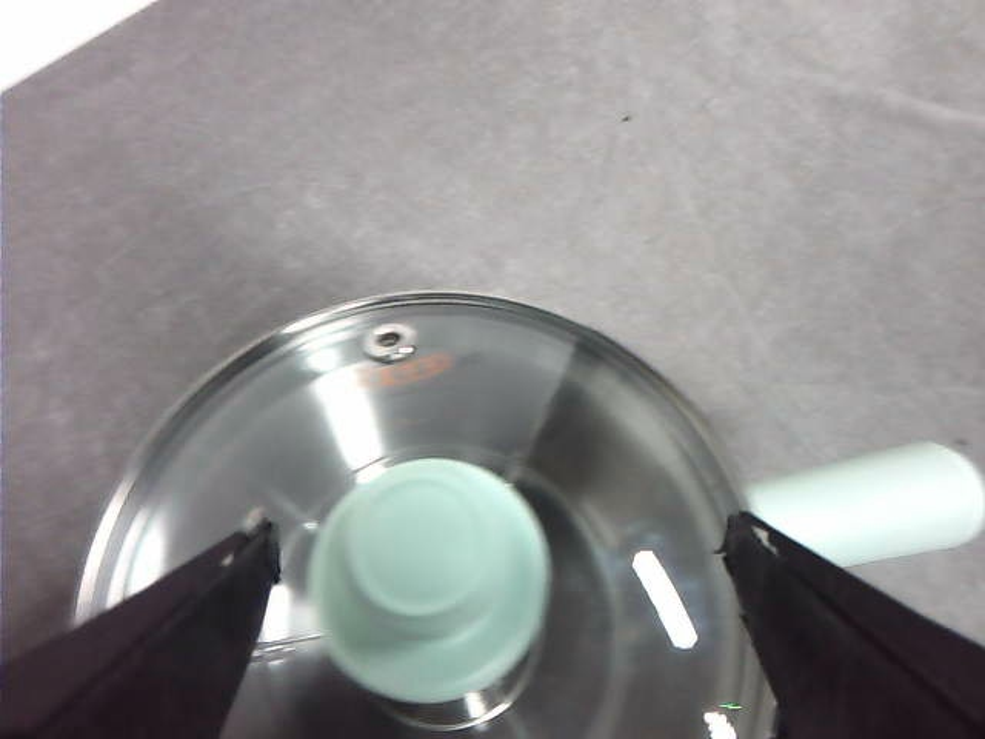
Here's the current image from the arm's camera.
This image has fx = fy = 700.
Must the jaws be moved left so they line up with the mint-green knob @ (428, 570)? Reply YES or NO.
YES.
